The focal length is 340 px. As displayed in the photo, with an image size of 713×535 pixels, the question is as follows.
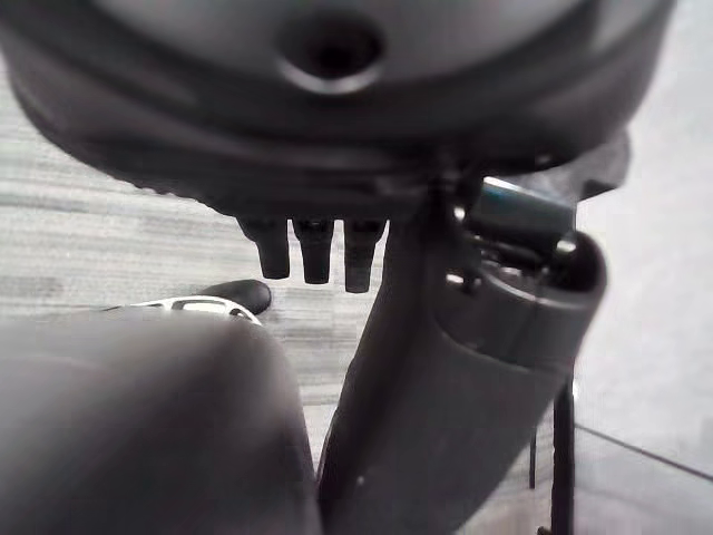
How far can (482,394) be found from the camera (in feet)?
0.174

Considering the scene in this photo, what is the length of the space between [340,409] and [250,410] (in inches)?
0.97

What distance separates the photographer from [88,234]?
0.523 meters

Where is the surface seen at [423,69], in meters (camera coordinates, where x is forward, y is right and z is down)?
(0.039, 0.008, -0.024)

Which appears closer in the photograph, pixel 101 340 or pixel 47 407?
pixel 47 407

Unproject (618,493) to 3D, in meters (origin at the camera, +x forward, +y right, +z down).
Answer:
(0.681, 0.525, 0.430)

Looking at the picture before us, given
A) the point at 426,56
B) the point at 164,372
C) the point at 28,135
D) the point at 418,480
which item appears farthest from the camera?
the point at 28,135

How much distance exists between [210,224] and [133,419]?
0.555 meters

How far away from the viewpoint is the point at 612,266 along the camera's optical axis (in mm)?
703

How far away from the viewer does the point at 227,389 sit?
0.307 feet

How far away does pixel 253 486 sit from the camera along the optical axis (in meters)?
0.065

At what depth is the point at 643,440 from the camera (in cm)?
63.5

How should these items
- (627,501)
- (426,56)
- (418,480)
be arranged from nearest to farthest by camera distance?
(426,56) < (418,480) < (627,501)

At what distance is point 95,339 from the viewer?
0.110m

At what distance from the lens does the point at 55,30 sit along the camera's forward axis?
0.036m

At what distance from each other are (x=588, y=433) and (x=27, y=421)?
0.950 metres

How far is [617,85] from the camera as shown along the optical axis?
0.140ft

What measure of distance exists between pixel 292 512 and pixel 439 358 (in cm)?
4.3

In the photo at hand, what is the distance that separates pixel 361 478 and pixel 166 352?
0.074 metres

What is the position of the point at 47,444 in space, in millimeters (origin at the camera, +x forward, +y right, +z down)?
(64, -59, 31)

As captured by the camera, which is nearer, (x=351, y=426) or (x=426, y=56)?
(x=426, y=56)

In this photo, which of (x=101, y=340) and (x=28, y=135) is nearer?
(x=101, y=340)

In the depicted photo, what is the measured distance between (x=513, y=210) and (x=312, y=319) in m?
0.602
